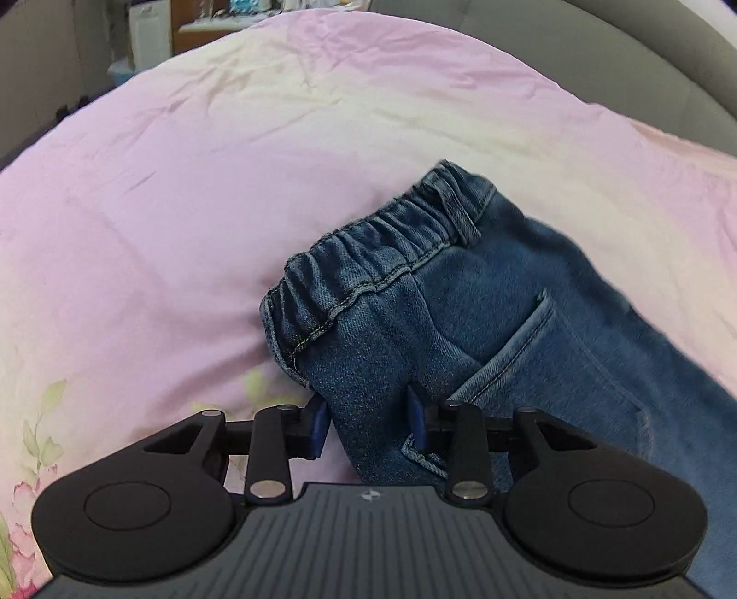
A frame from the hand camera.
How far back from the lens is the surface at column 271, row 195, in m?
0.226
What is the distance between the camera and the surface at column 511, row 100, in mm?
384
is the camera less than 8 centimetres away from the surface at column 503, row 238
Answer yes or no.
No.
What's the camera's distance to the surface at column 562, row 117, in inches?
15.4
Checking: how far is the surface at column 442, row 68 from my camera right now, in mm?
398
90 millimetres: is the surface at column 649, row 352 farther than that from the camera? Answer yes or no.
Yes.
